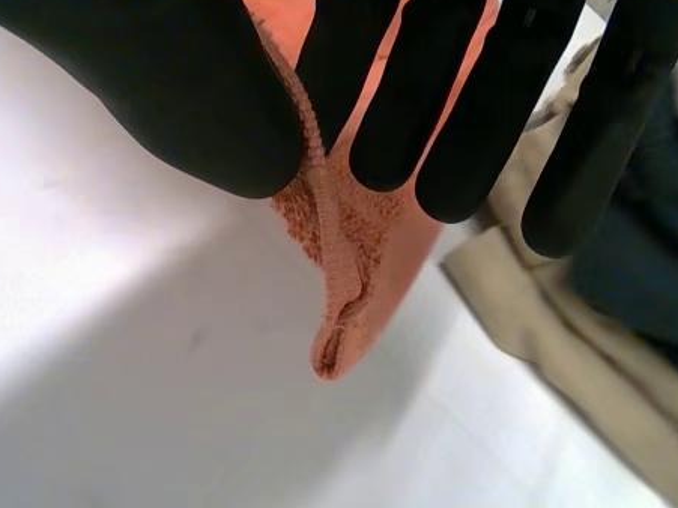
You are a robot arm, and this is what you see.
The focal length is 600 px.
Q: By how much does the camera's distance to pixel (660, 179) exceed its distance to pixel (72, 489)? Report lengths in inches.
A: 2.0 in
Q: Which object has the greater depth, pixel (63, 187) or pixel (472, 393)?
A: pixel (472, 393)
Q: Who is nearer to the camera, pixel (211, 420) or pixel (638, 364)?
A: pixel (211, 420)
